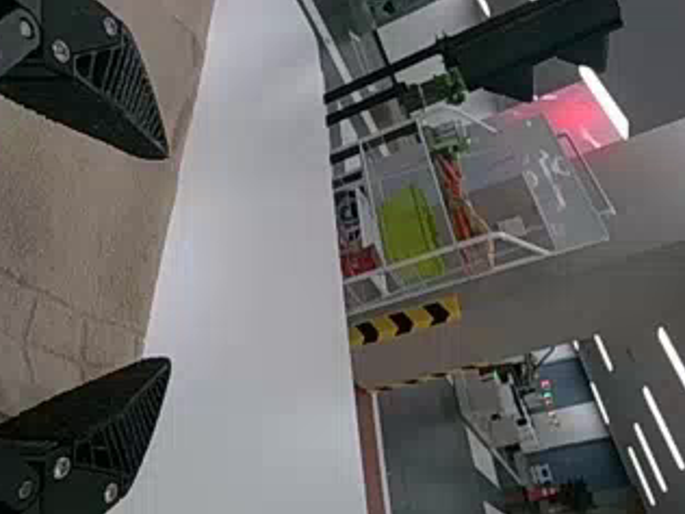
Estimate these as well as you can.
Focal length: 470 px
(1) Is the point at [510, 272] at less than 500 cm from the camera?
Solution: yes
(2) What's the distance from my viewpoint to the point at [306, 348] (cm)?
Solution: approximately 53.5 cm
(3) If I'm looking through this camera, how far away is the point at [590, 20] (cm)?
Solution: approximately 206.9 cm
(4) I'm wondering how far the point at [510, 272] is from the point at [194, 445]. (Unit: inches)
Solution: approximately 85.8 in
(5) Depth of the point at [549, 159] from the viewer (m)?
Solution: approximately 2.001 m
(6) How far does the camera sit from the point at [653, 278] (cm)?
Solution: approximately 225.8 cm
